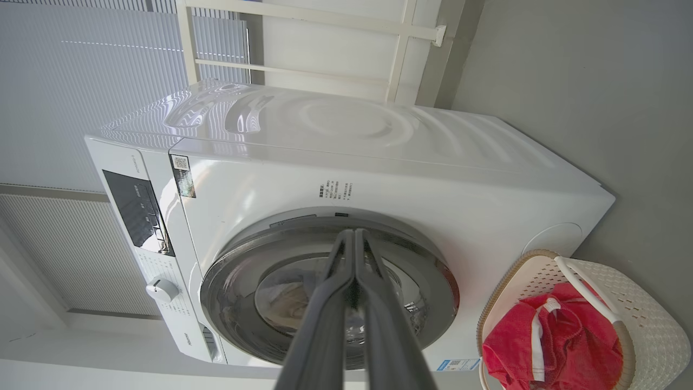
> Work out whether the point at <442, 128> or the point at <141, 49> is the more distant one. Answer in a sentence.
That would be the point at <141, 49>.
> The point at <168, 72> to the point at <427, 66>, how far? Tell me briefly.
113cm
> Which sits closer to the camera, the point at <244, 333> or the point at <168, 72>, in this frame? Answer in a sentence.
It looks like the point at <244, 333> is nearer.
> Is the point at <235, 310> more remote from the camera than the point at <121, 97>?
No.
> How far back from the lens is the point at <427, 66>? Tell me briefly.
119cm or so.
> Not the pixel distance, the real one: how far is the point at <442, 128> from the point at <121, 97>? Tell me briefly.
About 136cm, straight-line.
